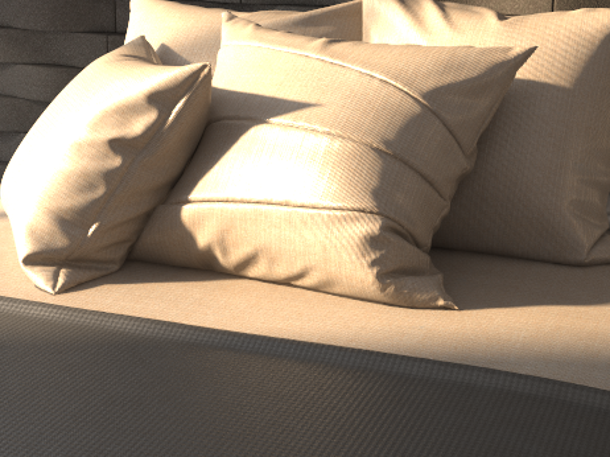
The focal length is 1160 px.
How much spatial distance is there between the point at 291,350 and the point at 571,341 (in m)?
0.43

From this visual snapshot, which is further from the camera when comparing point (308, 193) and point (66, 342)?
point (308, 193)

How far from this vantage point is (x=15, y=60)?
328 cm

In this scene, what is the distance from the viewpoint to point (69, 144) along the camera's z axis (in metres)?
1.99

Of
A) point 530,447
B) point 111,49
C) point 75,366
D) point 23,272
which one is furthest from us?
point 111,49

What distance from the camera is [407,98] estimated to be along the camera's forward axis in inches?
76.3

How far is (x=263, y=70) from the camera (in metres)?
2.05

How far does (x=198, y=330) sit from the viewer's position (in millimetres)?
1686

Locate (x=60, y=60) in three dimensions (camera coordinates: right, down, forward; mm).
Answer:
(-689, -474, 3251)

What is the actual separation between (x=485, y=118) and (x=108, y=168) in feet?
2.14

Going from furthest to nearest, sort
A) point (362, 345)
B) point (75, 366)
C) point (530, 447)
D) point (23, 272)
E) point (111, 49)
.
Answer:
1. point (111, 49)
2. point (23, 272)
3. point (362, 345)
4. point (75, 366)
5. point (530, 447)

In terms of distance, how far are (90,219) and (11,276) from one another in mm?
176

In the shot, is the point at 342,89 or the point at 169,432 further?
the point at 342,89

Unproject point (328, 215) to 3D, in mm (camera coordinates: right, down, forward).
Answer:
(37, -21, 1859)

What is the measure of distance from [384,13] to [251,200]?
1.96 ft

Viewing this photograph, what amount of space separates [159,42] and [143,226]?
53cm

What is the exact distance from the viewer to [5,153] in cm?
340

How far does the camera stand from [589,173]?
6.89 ft

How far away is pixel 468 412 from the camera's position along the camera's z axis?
1.45 metres

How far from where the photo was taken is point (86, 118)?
6.53 ft

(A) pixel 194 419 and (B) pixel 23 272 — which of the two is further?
(B) pixel 23 272

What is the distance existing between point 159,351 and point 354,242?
383 millimetres

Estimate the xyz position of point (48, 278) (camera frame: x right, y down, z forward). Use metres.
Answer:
(-0.43, 0.08, 1.94)
